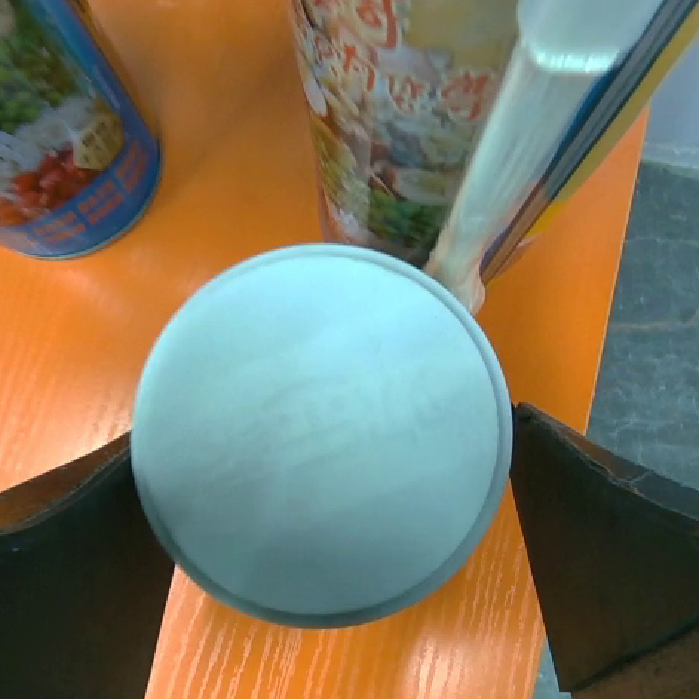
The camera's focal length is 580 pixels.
If the arms must not cross, with one working from the image's left and the other from its right, which object goes to the left arm, the pale plastic lid or the tall labelled can at (x=17, y=134)?
A) the pale plastic lid
B) the tall labelled can
Answer:
B
Towing the tall labelled can at (x=17, y=134) and the pale-lidded can at (x=402, y=74) away from the lens together, is the pale-lidded can at (x=402, y=74) the trailing one?
A) no
B) yes
Answer:
B
Starting at the pale-lidded can at (x=402, y=74) and applying the offset to the tall labelled can at (x=17, y=134) twice, on which side of the tall labelled can at (x=17, y=134) do you land, right or left?
A) right
B) left
Answer:
B
